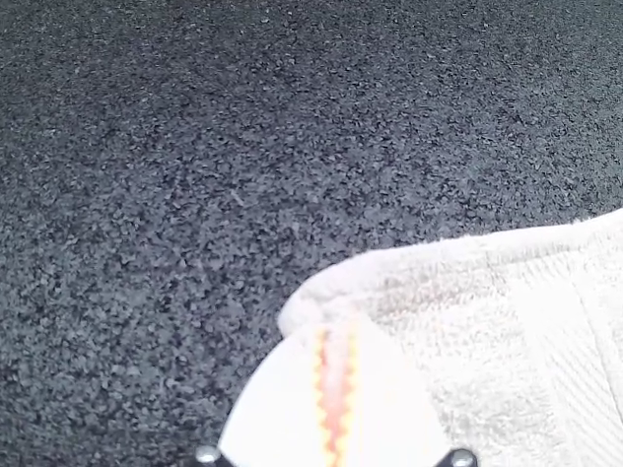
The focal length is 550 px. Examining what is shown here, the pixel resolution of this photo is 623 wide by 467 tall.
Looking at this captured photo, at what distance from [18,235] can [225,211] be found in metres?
0.059

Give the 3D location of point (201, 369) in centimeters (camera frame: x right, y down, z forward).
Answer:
(-2.4, 3.0, 11.4)

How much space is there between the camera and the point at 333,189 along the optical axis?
13.9 cm

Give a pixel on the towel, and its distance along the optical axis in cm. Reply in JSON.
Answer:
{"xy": [480, 323], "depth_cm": 11.6}

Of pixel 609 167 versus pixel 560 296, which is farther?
pixel 609 167

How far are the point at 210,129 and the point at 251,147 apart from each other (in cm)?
1.4

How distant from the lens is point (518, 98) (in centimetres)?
16.4

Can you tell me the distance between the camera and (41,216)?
129 mm

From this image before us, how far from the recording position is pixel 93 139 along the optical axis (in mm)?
143

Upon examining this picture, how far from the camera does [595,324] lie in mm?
119

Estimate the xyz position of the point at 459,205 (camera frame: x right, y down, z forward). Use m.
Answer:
(0.039, -0.008, 0.140)

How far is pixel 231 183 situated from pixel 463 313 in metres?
0.066

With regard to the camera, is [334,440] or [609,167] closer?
[334,440]

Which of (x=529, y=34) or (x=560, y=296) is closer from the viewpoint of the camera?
(x=560, y=296)

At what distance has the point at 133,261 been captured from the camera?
0.410 feet

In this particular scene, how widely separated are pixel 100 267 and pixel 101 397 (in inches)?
1.29

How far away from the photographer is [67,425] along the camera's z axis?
0.103 meters

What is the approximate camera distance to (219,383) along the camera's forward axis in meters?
0.112
